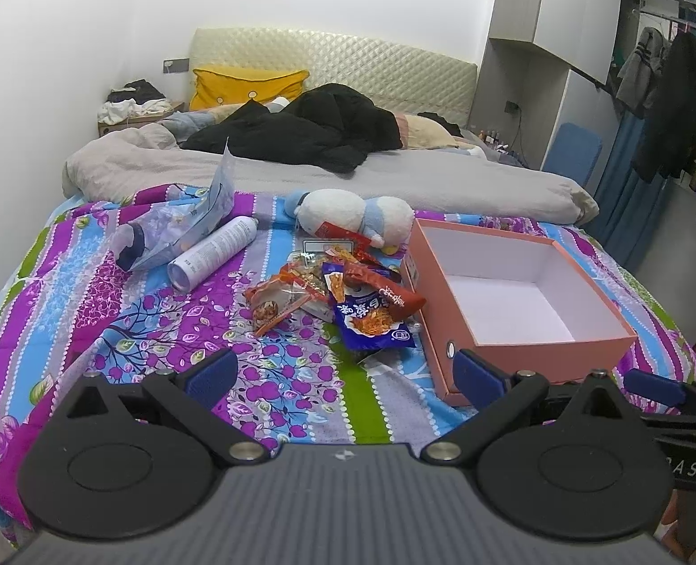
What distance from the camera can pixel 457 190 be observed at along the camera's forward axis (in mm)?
904

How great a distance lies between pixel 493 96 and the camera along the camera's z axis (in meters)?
1.96

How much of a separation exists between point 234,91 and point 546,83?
200.3cm

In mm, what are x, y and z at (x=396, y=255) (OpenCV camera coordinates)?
(101, -57, 699)

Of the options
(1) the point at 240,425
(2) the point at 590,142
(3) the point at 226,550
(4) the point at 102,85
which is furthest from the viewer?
(2) the point at 590,142

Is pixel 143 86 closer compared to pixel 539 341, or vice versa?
pixel 539 341

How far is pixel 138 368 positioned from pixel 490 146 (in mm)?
2384

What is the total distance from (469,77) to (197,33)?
178.6cm

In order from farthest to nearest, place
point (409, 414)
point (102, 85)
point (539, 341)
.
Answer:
point (102, 85) → point (539, 341) → point (409, 414)

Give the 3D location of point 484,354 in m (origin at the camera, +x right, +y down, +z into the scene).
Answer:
(0.155, 0.083, 0.354)

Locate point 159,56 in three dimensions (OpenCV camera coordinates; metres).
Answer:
(-1.193, -1.421, 1.505)

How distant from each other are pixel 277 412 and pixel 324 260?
0.954 feet

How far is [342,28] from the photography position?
1627 millimetres

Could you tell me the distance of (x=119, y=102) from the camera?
133.5 cm

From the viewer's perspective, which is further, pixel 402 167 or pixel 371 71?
pixel 371 71

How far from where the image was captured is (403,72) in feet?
5.83

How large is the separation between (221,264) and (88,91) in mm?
1561

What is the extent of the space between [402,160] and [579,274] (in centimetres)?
70.2

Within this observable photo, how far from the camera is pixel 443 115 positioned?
1.98 m

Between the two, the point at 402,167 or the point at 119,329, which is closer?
the point at 119,329

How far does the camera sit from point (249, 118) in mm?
917

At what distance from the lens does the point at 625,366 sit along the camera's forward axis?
47.2cm

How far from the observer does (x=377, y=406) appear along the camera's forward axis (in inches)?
15.83
